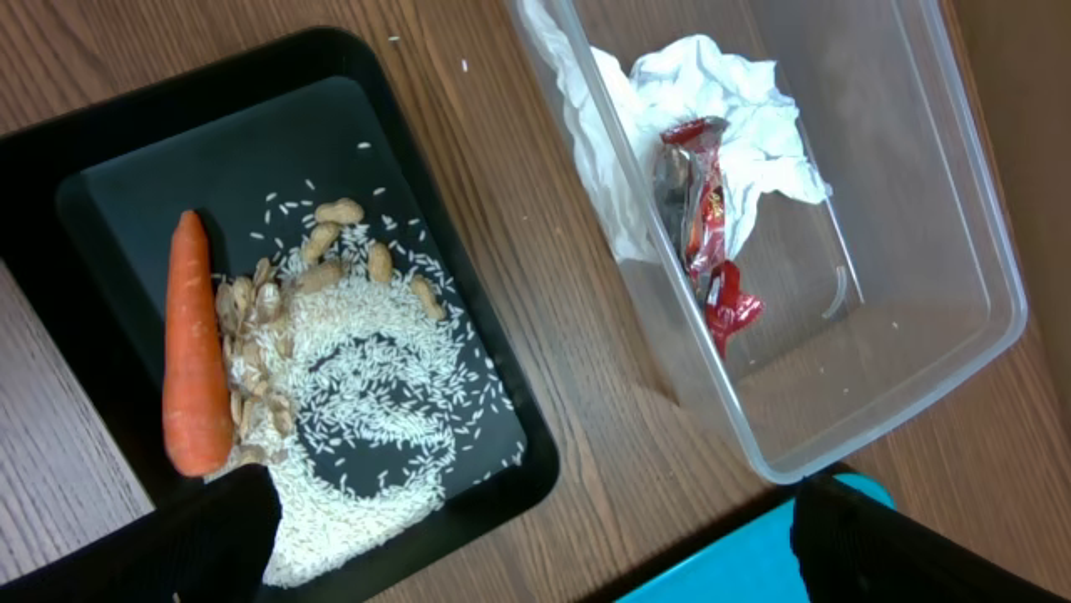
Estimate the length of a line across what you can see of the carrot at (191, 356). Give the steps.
Real size ≈ 12.7 cm
Edges: (178, 226), (203, 474)
Size in pixels = sqrt((203 - 178)^2 + (474 - 226)^2) = 249 px
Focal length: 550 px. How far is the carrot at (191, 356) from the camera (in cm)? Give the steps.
Distance from the camera = focal length * real size / size in pixels = 550 * 12.7 / 249 = 28.1 cm
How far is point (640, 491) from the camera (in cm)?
35.9
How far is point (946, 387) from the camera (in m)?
0.282
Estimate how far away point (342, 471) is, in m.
0.310
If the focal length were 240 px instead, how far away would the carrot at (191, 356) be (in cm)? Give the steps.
Distance from the camera = focal length * real size / size in pixels = 240 * 12.7 / 249 = 12.2 cm
